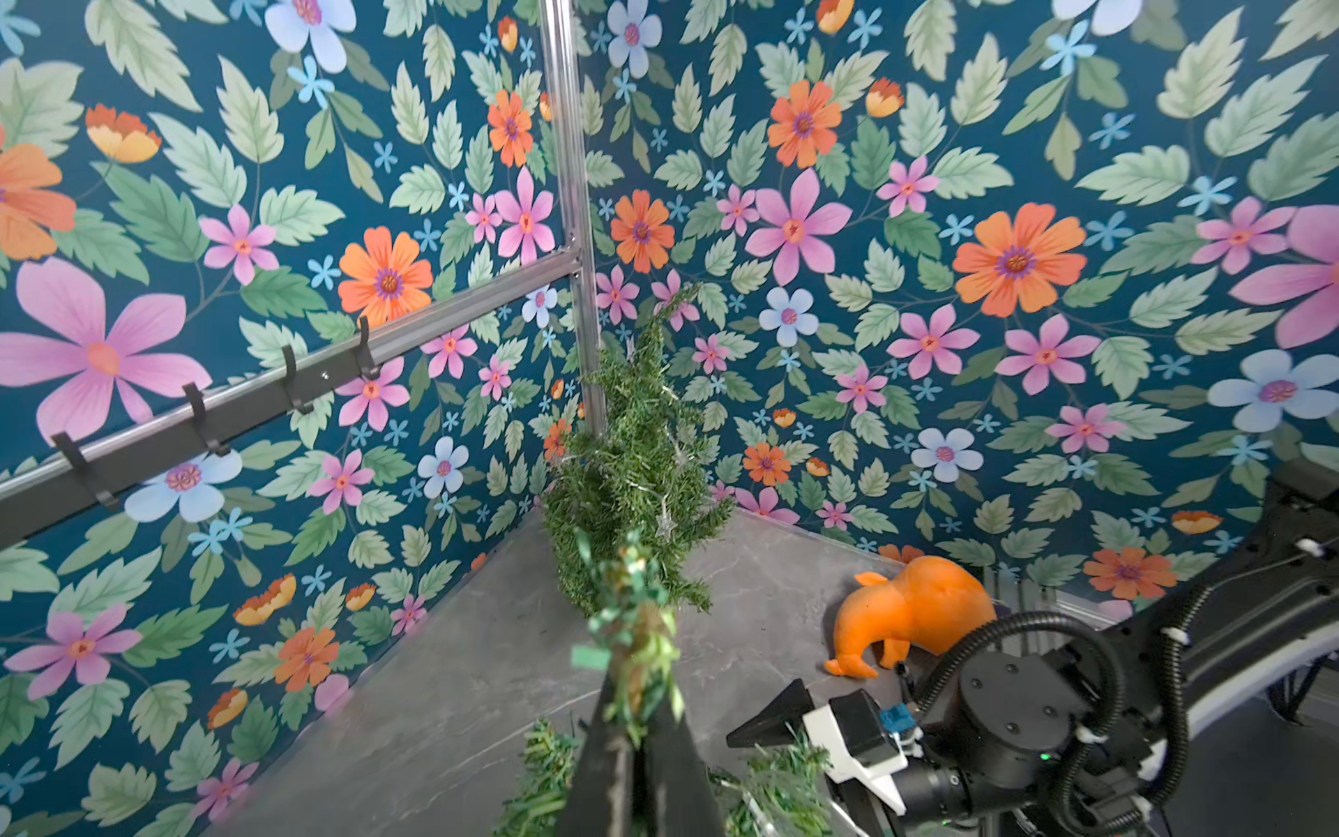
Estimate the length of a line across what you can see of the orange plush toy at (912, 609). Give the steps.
Real size ≈ 19.9 cm
Edges: (834, 637), (981, 585)
Size in the image = √((981 − 834)² + (637 − 585)²) = 156 px
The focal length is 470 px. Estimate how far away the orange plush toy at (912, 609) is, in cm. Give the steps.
Depth = focal length × real size ÷ size in the image = 470 × 19.9 ÷ 156 = 60.0 cm
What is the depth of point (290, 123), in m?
0.441
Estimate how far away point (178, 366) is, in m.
0.415
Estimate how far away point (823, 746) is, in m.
0.299
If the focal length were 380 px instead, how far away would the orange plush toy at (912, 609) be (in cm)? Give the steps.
Depth = focal length × real size ÷ size in the image = 380 × 19.9 ÷ 156 = 48.5 cm
